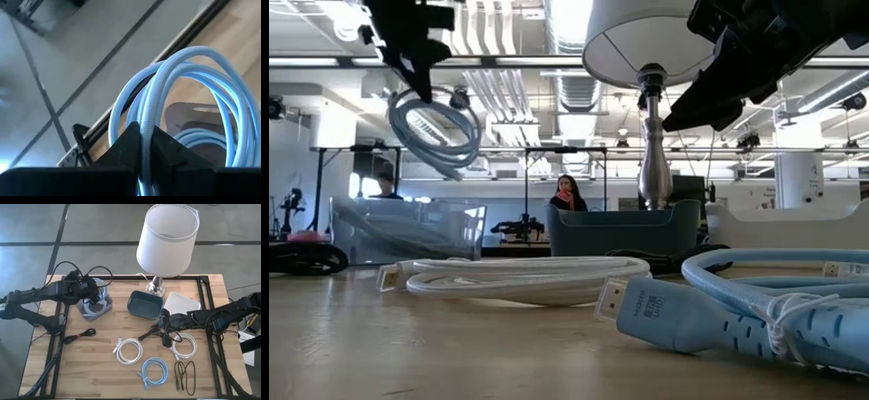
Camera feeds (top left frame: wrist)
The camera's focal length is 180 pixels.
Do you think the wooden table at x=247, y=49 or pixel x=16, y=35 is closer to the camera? wooden table at x=247, y=49
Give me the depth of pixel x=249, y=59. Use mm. 330
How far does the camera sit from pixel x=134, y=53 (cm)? 164.5
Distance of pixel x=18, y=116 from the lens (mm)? 2197
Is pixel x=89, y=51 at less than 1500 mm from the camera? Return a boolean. false
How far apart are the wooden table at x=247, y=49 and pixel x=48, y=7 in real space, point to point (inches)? 124.1
